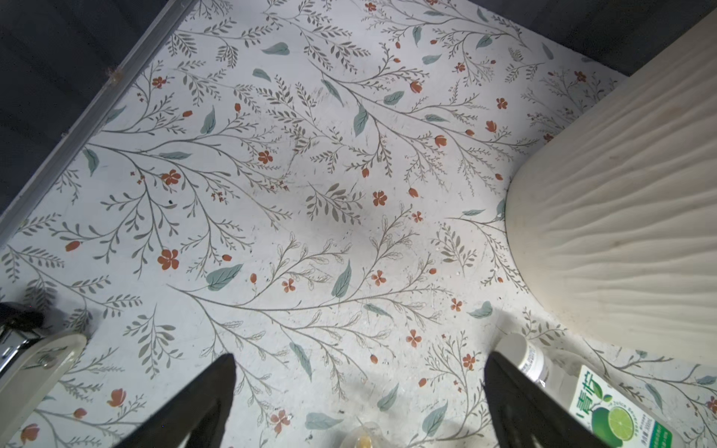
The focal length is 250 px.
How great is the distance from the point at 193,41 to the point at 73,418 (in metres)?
0.349

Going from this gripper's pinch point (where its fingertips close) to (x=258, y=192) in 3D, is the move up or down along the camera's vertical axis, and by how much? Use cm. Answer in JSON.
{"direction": "up", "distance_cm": 8.1}

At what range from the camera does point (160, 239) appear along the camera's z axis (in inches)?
9.12

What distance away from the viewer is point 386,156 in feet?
0.938

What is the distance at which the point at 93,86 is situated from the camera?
0.300 metres

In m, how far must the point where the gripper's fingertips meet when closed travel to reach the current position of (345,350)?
0.148

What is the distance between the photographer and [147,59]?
0.913ft

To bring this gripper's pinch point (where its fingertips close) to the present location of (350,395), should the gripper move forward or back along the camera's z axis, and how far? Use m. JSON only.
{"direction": "forward", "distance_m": 0.128}

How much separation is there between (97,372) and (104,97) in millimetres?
294

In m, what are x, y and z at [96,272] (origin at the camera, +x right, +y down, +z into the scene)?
(-0.228, 0.039, 0.218)

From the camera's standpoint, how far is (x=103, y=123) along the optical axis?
0.822ft

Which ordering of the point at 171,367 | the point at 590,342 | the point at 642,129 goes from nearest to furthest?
1. the point at 642,129
2. the point at 171,367
3. the point at 590,342

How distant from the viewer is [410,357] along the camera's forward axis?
9.32 inches

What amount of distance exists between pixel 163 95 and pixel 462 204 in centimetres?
34.2

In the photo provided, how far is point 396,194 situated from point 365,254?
0.071m

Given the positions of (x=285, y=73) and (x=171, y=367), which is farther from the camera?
(x=285, y=73)

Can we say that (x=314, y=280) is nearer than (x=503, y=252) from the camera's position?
Yes

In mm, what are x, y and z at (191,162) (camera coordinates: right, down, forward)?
(-169, -58, 253)

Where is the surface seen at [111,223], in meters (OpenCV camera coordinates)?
(-0.226, -0.001, 0.229)

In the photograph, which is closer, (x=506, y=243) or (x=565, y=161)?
(x=565, y=161)

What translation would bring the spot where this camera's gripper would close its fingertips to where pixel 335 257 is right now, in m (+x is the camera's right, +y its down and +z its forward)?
(-0.022, -0.020, 0.156)

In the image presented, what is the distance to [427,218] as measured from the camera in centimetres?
27.4

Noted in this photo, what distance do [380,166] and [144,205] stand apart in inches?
9.27

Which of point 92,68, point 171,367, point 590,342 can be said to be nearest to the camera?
point 171,367

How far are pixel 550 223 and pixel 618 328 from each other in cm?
9.2

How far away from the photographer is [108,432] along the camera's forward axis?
19.3 cm

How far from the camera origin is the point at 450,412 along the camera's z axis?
230 millimetres
